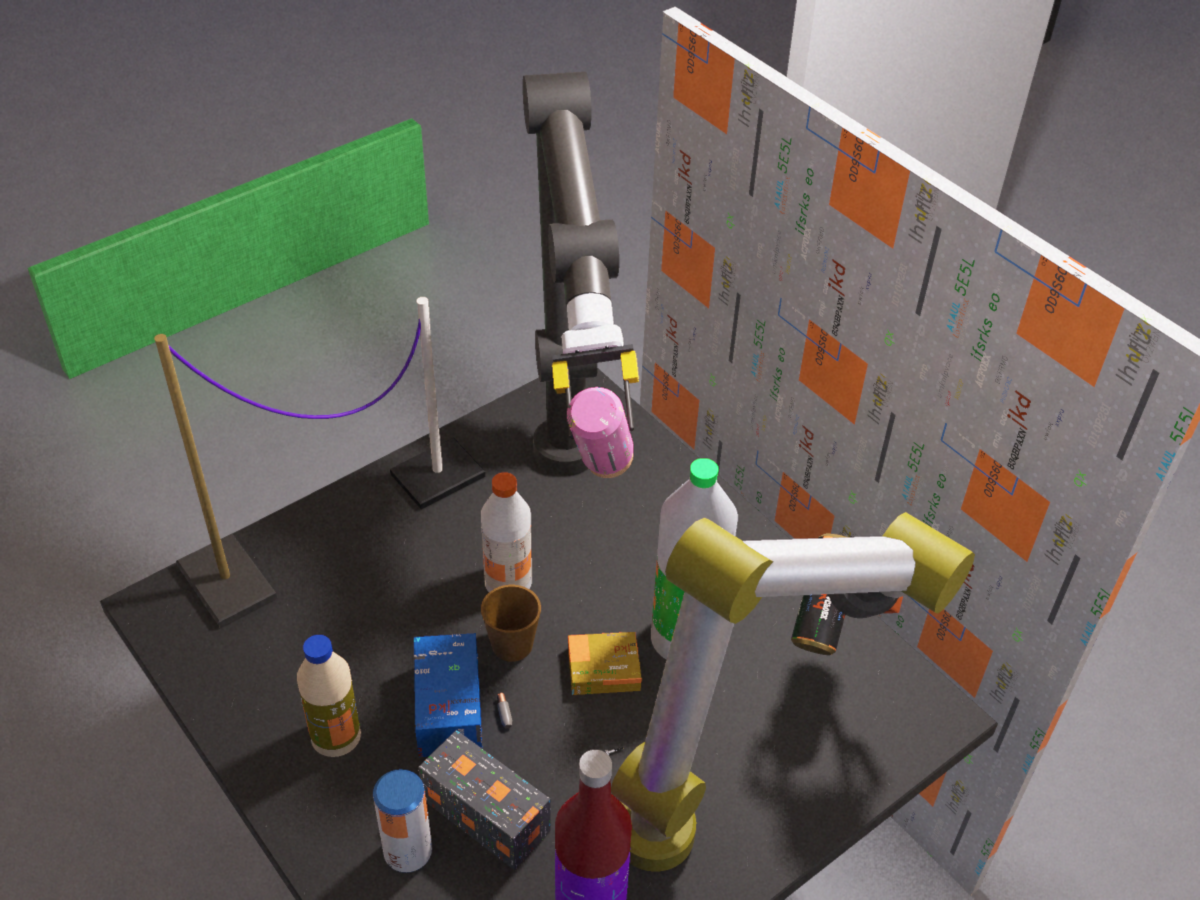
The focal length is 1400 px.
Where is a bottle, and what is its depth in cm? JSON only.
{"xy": [506, 535], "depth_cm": 170.9}
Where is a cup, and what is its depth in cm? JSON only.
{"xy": [511, 616], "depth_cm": 175.3}
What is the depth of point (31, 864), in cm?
217.6
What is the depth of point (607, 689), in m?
1.700
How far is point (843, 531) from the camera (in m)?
2.013
